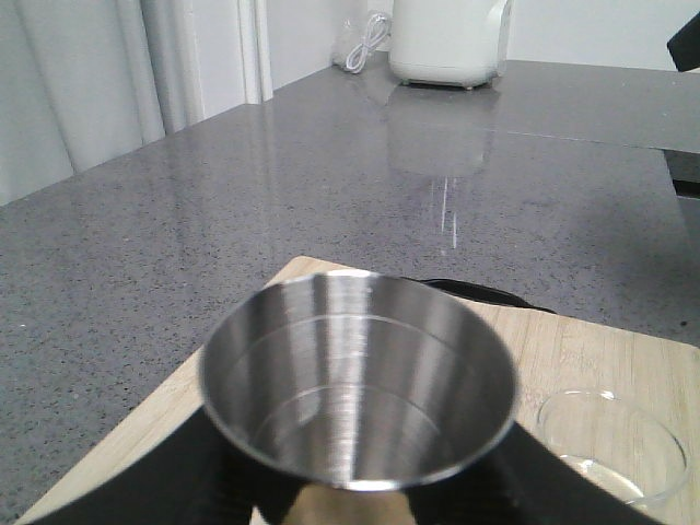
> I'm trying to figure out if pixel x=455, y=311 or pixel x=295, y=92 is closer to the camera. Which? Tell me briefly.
Pixel x=455, y=311, by the look of it.
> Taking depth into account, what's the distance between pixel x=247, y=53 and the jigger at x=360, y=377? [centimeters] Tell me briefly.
About 84.8 centimetres apart.
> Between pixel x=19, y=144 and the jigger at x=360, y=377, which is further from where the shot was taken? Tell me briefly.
The farther one is pixel x=19, y=144.
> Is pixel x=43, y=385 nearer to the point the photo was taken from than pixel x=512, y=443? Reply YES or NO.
NO.
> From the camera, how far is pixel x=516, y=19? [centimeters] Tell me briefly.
Estimated at 121.6 centimetres.
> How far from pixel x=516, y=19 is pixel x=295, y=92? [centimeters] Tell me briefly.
Just about 57.6 centimetres.
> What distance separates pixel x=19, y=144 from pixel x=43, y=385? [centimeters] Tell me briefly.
roughly 32.7 centimetres
